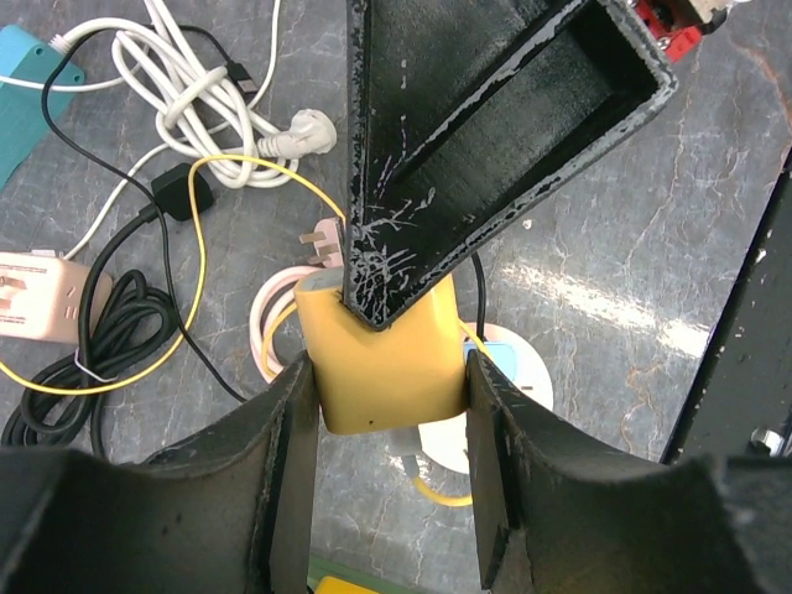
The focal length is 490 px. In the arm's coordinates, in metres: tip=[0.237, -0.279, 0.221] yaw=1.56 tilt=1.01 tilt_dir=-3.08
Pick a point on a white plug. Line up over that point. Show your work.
White plug: at (312, 135)
Spot straight below the gripper: (397, 359)
Error right in the picture ≈ -0.082 m
Error up in the picture ≈ 0.158 m
Picture right, in the arm's axes = (cos(yaw), sin(yaw)) = (cos(1.56), sin(1.56)) = (0.011, 1.000)
Picture up, in the arm's axes = (-sin(yaw), cos(yaw)) = (-1.000, 0.011)
Move = error right × picture right + error up × picture up = -0.082 × (0.011, 1.000) + 0.158 × (-1.000, 0.011) = (-0.159, -0.080) m
Goal = tip + move = (0.237, -0.279) + (-0.159, -0.080) = (0.078, -0.359) m
Length of the move = √((-0.159)² + (-0.080)²) = 0.178 m
Lined up before moving (within 0.02 m)? 0.178 ≥ 0.02, so no
